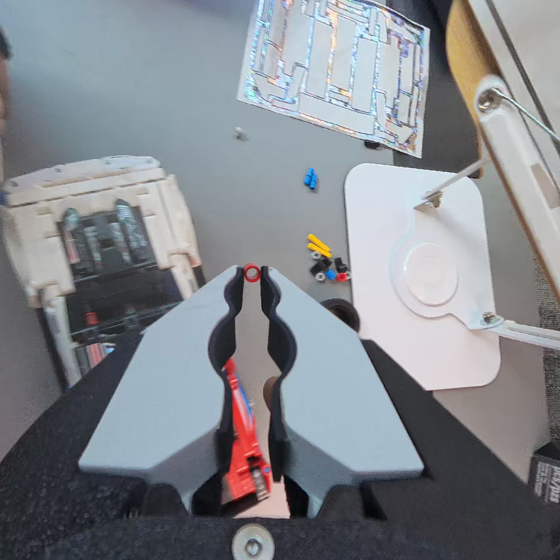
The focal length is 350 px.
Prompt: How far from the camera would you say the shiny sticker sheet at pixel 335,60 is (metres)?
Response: 0.383 metres.

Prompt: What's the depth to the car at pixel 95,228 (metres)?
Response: 0.230 metres.

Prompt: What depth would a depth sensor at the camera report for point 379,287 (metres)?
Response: 0.349 metres.

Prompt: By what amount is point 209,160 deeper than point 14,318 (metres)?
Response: 0.074 metres.

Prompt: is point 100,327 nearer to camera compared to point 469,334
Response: Yes.

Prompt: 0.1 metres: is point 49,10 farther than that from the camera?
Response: Yes.

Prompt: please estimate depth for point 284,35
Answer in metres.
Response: 0.367 metres.

